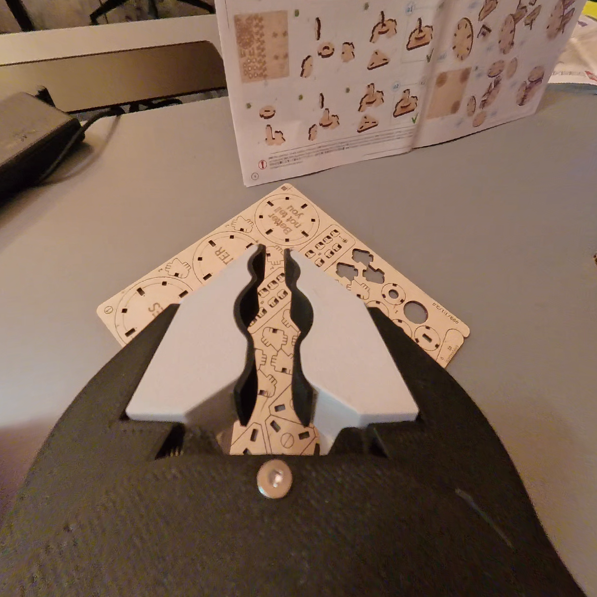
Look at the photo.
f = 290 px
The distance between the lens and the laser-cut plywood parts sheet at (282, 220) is 9.4 inches.
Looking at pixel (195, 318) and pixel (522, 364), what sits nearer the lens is pixel (195, 318).
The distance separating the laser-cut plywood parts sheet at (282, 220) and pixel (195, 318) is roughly 6.6 inches.
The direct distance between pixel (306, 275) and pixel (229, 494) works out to 3.0 inches.
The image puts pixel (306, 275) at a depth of 4.4 inches.
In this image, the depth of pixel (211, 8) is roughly 64.0 inches.
